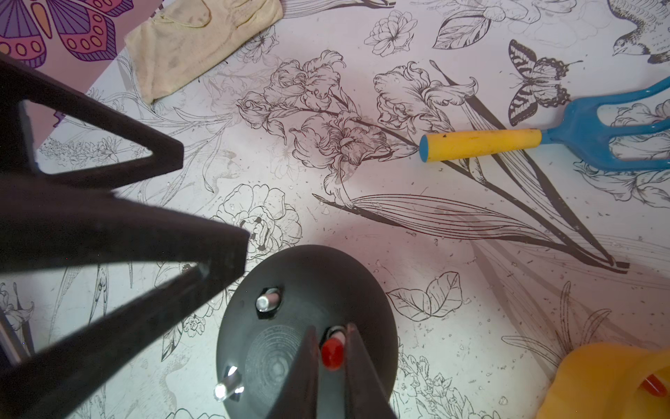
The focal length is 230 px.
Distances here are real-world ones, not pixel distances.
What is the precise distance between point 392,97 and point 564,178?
178mm

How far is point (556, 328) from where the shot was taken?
19.2 cm

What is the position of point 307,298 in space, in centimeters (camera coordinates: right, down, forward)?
(-1.1, 4.4, 12.2)

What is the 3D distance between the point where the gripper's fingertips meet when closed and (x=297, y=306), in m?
0.03

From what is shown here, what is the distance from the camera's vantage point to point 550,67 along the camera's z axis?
24.3cm

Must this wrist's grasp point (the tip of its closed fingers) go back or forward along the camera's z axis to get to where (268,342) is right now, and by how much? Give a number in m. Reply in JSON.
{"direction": "forward", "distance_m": 0.018}

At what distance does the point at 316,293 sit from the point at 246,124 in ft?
0.77

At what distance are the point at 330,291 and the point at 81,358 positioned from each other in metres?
0.09

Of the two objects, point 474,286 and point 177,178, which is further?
point 177,178

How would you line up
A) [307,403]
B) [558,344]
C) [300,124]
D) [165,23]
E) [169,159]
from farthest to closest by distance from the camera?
[165,23]
[300,124]
[558,344]
[169,159]
[307,403]

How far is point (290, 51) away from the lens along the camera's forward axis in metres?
0.31

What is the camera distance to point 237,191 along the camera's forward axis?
27.1cm

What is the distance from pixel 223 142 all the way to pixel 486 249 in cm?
30.3

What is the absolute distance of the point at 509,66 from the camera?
251 millimetres

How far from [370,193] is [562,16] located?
276mm

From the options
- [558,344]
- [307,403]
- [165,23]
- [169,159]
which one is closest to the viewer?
[307,403]

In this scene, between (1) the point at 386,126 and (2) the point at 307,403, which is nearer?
(2) the point at 307,403

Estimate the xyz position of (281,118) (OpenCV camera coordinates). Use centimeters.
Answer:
(-5.7, -9.7, 28.4)

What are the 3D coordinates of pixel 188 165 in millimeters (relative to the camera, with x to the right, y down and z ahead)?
(-172, -45, 290)

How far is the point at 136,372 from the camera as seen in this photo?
0.24m

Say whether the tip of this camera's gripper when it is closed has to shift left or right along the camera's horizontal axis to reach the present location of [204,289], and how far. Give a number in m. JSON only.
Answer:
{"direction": "left", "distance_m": 0.036}

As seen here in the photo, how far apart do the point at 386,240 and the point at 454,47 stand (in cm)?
22.0

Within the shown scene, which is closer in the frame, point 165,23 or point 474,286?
point 474,286

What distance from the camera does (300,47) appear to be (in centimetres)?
30.4

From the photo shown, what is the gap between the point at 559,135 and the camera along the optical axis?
21.6 centimetres

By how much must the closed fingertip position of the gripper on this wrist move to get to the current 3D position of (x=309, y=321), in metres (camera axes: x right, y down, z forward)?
(-0.010, 0.002, 0.019)

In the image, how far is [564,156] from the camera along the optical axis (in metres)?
0.22
